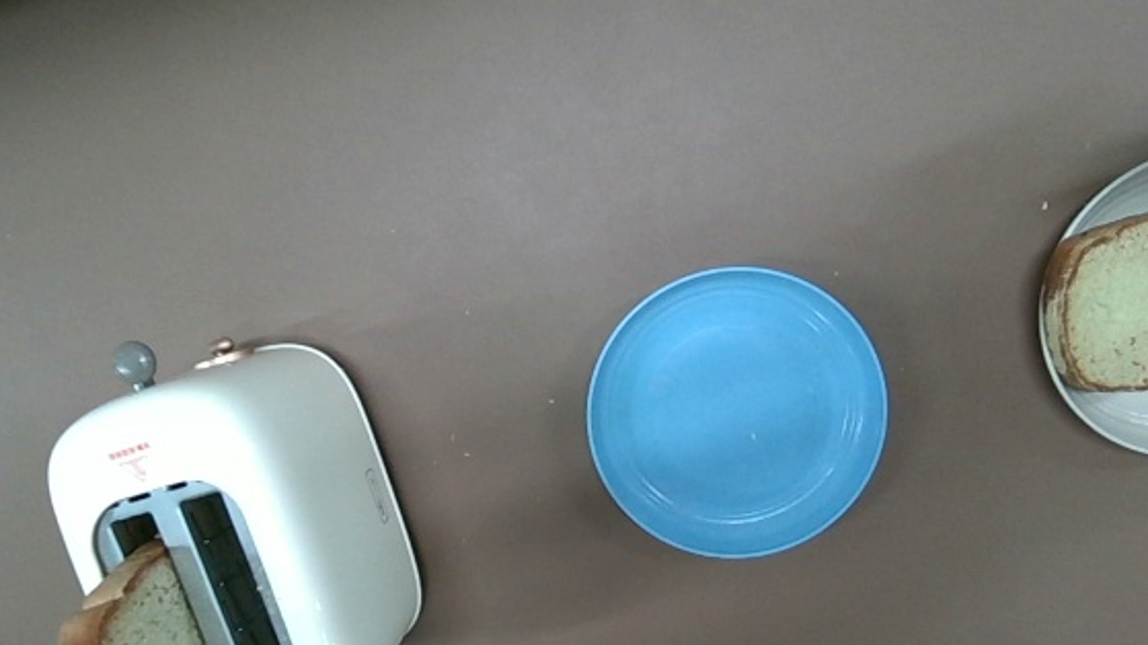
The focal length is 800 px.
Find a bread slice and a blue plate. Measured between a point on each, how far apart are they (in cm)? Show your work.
Bread slice: pixel (1130, 284), depth ≈ 49.0 cm
Blue plate: pixel (738, 389), depth ≈ 54.6 cm
Offset across the image ≈ 24.2 cm
Depth offset = 54.6 - 49.0 = 5.6 cm
Straight-line distance = √(offset across the image² + depth offset²) = √(24.2² + 5.6²) = 24.8 cm
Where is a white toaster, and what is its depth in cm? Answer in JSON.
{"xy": [241, 461], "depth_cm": 41.7}
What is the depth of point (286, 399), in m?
0.47
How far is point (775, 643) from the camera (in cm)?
58.1
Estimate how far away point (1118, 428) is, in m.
0.52
